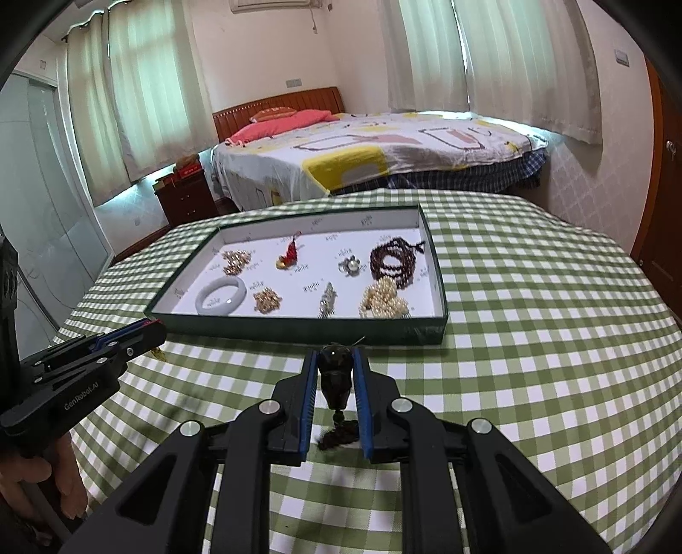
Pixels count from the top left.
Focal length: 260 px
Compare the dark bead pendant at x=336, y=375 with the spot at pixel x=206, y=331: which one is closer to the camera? The dark bead pendant at x=336, y=375.
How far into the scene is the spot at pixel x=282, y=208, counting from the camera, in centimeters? Around 53.2 cm.
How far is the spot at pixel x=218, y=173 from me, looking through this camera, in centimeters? Around 175.8 cm.
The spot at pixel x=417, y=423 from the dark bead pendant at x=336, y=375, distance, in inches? Around 1.9 in.
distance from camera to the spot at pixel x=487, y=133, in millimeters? Around 919 mm.
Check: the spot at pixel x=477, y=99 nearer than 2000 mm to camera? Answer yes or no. Yes.
